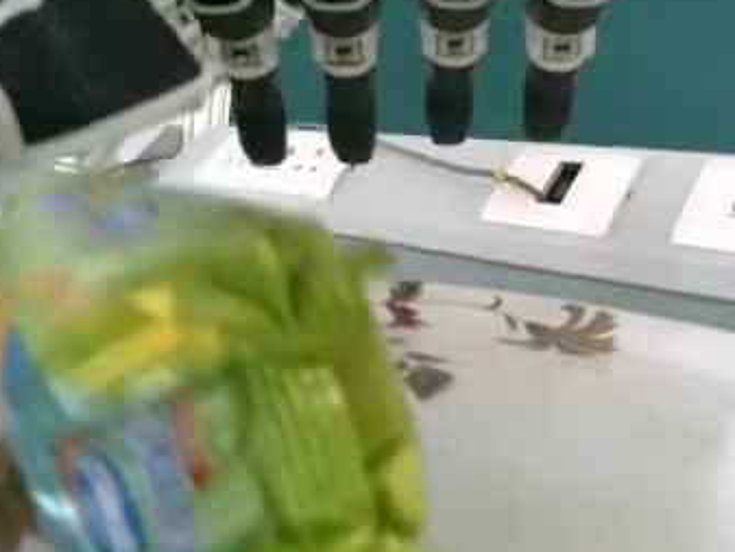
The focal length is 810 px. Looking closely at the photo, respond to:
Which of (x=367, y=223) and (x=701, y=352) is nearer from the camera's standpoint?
(x=701, y=352)

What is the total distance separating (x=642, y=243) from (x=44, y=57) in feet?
1.323

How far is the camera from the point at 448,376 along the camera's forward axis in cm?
23.8

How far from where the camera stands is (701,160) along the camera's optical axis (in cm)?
55.0

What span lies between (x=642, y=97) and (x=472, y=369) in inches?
17.09

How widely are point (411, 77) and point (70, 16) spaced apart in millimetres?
532

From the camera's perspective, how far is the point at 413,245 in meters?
0.659

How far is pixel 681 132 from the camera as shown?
1.916 ft

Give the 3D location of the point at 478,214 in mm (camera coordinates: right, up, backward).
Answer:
(87, 47, -630)

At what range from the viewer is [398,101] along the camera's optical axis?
0.772 metres

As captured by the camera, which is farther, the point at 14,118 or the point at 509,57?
the point at 509,57

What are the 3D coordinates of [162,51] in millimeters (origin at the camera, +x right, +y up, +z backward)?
(-71, 76, -269)

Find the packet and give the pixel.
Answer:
[212,426]

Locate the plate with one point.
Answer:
[681,511]

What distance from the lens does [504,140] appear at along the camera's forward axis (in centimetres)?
68.0

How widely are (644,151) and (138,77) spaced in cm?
43.0

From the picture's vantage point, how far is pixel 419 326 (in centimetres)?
31.8

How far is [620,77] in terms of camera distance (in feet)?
2.038
